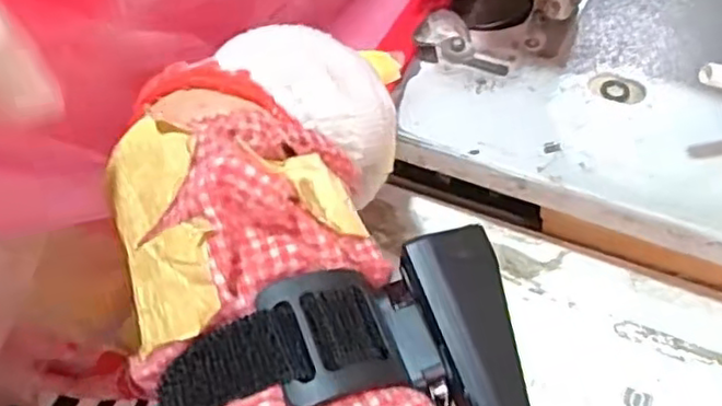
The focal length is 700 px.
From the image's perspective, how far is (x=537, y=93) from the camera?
13.50 inches

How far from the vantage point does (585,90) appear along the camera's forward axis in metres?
0.341

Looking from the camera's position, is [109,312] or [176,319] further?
[109,312]

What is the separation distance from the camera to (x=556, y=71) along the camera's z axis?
0.350 meters

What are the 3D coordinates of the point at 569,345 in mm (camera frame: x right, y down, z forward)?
(97, 66, 316)

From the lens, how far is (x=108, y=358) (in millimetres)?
333

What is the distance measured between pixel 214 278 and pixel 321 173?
1.86 inches

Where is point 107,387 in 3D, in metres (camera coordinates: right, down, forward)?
(-0.111, 0.082, 0.324)

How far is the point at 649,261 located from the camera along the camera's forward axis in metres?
0.336

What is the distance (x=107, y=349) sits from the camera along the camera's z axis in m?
0.334

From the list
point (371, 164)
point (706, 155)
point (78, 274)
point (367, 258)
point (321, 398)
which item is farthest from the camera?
point (78, 274)

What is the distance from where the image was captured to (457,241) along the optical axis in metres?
0.220

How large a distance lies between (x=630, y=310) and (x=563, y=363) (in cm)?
4.5

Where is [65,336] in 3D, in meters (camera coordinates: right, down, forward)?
(-0.135, 0.062, 0.339)

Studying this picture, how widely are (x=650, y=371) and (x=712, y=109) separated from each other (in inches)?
5.10

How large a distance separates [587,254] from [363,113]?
0.153m

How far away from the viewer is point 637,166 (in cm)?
31.0

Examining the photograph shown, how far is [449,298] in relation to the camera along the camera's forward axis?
0.213 metres

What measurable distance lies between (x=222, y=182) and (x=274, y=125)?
3.0cm

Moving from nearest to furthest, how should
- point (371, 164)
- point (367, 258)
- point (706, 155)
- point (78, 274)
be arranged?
point (367, 258), point (371, 164), point (706, 155), point (78, 274)

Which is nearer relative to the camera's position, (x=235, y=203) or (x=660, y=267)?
(x=235, y=203)

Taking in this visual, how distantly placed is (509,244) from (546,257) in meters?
0.020

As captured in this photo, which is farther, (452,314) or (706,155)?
(706,155)
